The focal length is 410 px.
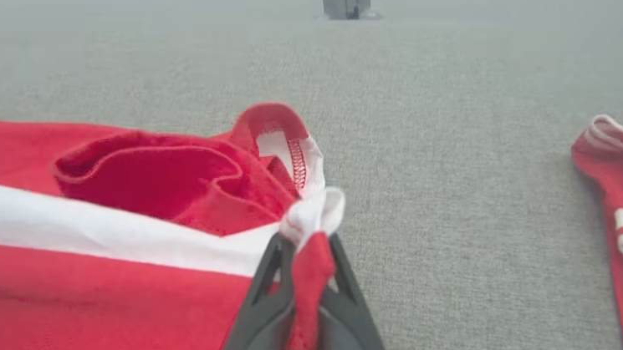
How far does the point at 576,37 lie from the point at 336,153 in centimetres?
22.9

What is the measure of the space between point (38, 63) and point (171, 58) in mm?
123

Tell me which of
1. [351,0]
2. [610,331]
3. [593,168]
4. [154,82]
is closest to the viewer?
[610,331]

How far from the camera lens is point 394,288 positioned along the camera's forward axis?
172 mm

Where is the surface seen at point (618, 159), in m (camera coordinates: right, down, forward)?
(0.140, -0.007, 0.192)

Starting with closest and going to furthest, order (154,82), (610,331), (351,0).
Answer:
1. (610,331)
2. (154,82)
3. (351,0)

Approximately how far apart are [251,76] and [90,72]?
0.135m

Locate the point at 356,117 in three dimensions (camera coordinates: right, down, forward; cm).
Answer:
(2.6, -3.5, 25.6)

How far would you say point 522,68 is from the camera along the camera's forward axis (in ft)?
0.950

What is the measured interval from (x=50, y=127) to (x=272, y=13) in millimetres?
536

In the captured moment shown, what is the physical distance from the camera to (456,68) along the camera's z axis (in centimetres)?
29.5

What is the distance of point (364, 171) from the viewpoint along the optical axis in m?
0.221

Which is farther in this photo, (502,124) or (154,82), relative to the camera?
(154,82)

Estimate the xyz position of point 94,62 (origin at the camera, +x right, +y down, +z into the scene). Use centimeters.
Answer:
(-18.1, -9.3, 34.0)

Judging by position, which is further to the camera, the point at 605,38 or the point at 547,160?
the point at 605,38

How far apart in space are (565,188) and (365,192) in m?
0.098

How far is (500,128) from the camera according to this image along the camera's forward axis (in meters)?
0.241

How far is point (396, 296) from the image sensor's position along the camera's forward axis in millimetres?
170

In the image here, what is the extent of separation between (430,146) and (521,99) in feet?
0.251

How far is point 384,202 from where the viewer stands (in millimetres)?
205

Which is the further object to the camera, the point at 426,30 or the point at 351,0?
the point at 351,0

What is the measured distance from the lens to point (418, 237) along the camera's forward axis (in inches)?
7.44

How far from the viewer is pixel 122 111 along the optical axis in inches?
10.96
